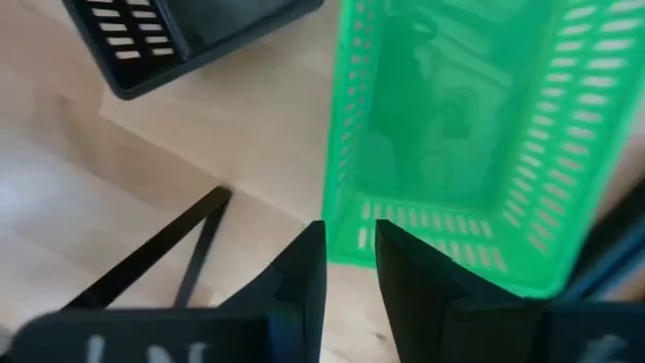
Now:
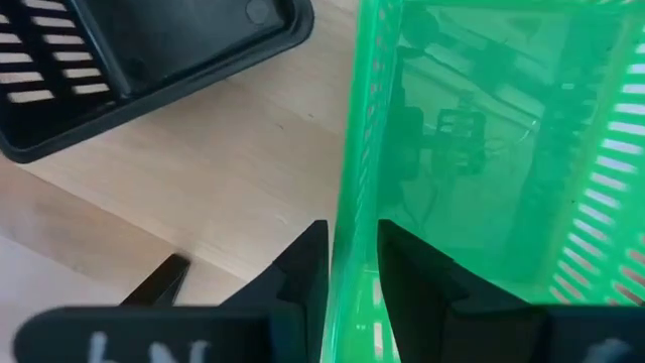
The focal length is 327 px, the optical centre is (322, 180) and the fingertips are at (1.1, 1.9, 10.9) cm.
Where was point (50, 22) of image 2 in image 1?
[134, 1]
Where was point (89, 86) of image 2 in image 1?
[161, 49]
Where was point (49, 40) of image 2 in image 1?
[135, 15]
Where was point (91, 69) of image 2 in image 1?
[162, 37]
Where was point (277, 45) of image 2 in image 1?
[297, 12]
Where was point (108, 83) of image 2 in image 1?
[173, 47]
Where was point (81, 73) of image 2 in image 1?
[156, 39]
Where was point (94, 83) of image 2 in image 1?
[164, 47]
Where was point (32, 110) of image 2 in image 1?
[128, 64]
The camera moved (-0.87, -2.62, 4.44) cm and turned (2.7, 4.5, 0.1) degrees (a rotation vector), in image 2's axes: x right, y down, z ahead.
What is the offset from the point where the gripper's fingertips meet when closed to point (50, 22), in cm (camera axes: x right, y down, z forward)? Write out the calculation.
In image 1: (134, 1)
Lens distortion: small
Corrected for the turn = (134, 1) rotated by (-2.7, -4.5, -0.1) degrees = (103, 13)
Shift in x = 103 − 50 = 53 px
Pixels from centre = 103 − 322 = -219 px
Depth = (focal length × move right − pixels from centre × move ahead) / shift = (327 × (-0.87) − (-219) × 4.44) / 53 = (-284.49 − (-972.36)) / 53 = 687.87 / 53 = 13.0 cm
Right of the camera = (x − centre x) × depth / focal length = (50 − 322) × 13.0 / 327 = -10.8 cm
Down from the camera = (y − centre y) × depth / focal length = (22 − 180) × 13.0 / 327 = -6.3 cm
Offset = (right, down, depth) − fingertips = (-10.8, -6.3, 13.0) − (1.1, 1.9, 10.9) = (-11.9, -8.2, 2.1) cm
Would the fingertips close on that exact spot? no
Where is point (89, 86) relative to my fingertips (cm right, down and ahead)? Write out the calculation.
In image 1: (161, 49)
Lens distortion: small
Corrected for the turn = (161, 49) rotated by (-2.7, -4.5, -0.1) degrees = (131, 62)
Shift in x = 131 − 89 = 42 px
Pixels from centre = 131 − 322 = -191 px
Depth = (focal length × move right − pixels from centre × move ahead) / shift = (327 × (-0.87) − (-191) × 4.44) / 42 = (-284.49 − (-848.04)) / 42 = 563.55 / 42 = 13.4 cm
Right of the camera ≈ -9.7 cm
Down from the camera ≈ -3.9 cm
Offset = (right, down, depth) − fingertips = (-9.7, -3.9, 13.4) − (1.1, 1.9, 10.9) = (-10.8, -5.8, 2.5) cm
Would the fingertips close on that exact spot? no
